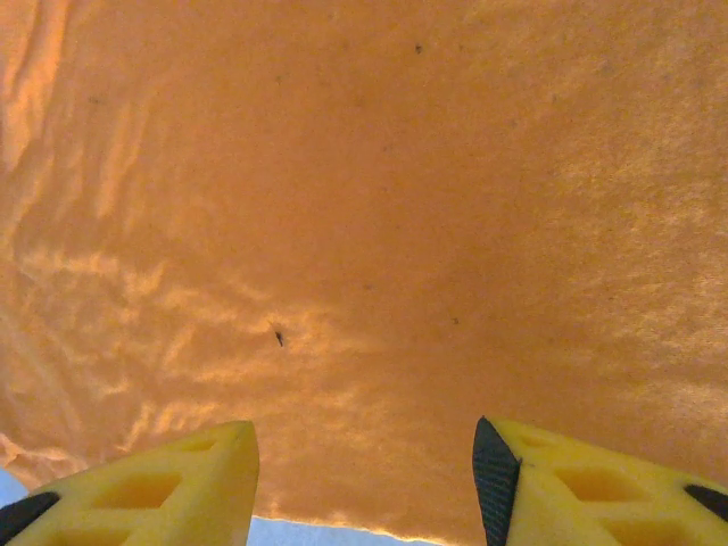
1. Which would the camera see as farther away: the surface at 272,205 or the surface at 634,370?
surface at 272,205
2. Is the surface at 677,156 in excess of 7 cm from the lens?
yes
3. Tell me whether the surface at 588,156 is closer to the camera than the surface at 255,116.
yes
